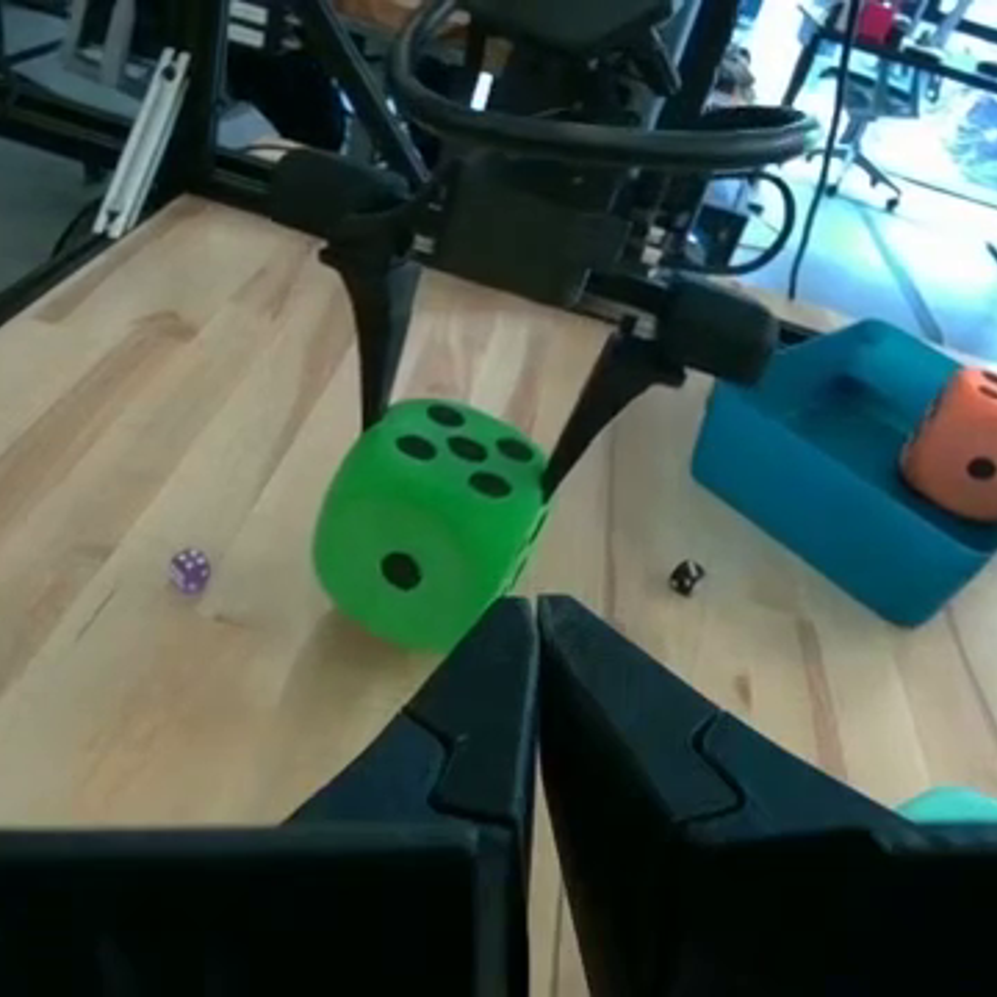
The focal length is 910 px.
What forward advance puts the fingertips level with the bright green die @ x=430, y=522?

218 millimeters

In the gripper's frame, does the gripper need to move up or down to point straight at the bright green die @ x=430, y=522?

down

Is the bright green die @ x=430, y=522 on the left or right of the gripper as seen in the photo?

left

